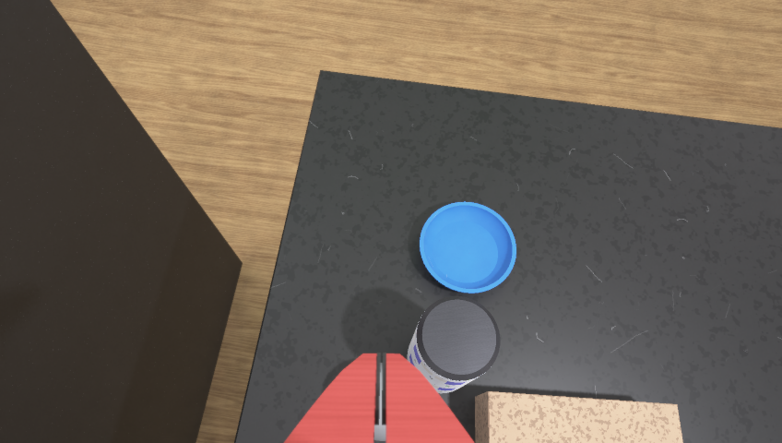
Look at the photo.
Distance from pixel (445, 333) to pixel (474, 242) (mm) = 176mm
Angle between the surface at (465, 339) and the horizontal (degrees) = 0 degrees
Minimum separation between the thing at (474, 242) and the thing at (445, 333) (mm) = 33mm
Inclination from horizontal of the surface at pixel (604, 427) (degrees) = 0 degrees
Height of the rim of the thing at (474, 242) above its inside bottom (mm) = 17mm
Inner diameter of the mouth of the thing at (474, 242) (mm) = 94mm
